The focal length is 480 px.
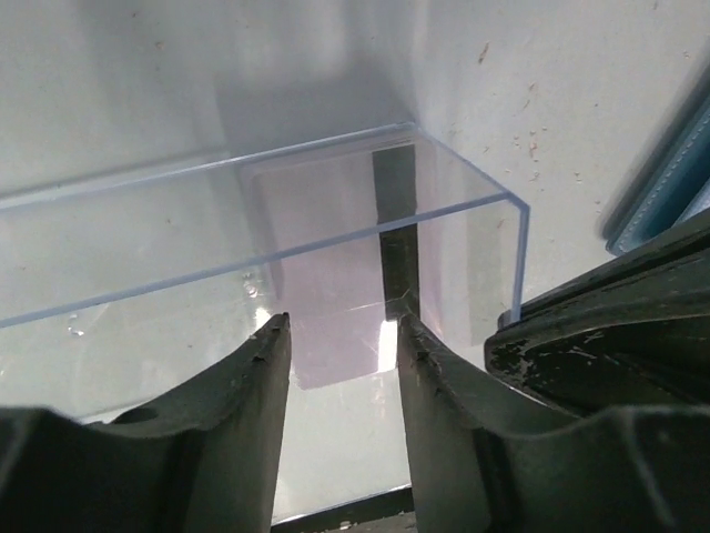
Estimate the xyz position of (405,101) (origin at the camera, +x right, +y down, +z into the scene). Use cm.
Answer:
(1.6, -5.1, 14.8)

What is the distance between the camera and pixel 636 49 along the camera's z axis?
158 mm

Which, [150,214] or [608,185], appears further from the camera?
[608,185]

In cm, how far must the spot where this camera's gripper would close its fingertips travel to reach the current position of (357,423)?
9.1

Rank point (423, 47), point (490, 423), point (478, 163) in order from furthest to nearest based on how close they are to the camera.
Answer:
point (478, 163)
point (423, 47)
point (490, 423)

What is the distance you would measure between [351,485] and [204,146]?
18.8 centimetres

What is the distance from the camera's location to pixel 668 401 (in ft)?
0.307

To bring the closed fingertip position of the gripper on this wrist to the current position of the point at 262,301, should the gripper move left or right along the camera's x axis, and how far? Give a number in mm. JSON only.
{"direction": "left", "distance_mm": 30}

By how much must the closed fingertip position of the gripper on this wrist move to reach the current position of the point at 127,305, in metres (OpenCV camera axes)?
(-0.074, -0.006, 0.012)

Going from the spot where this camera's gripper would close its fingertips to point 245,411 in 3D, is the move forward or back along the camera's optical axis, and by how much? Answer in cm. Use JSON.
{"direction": "back", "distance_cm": 6.6}

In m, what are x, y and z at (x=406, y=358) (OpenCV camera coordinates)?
(0.013, 0.023, 0.122)

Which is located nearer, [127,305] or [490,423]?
[490,423]

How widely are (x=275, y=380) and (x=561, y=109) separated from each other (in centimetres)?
13.0

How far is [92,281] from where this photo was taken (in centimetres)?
15.3

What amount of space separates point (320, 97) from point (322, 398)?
4.98 inches

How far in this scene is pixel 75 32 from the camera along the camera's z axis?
0.389ft

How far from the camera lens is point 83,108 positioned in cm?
12.8

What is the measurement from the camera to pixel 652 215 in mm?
189

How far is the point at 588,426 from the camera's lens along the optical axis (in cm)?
3.8

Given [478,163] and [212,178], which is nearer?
[212,178]

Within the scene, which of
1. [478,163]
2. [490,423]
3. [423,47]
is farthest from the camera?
[478,163]

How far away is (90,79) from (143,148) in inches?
0.85

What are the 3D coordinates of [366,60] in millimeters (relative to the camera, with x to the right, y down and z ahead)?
(3, -60, 139)

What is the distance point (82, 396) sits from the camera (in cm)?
17.6

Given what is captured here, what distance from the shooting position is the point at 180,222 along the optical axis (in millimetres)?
150

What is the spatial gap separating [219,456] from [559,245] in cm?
16.8

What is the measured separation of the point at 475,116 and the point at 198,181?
3.59 inches
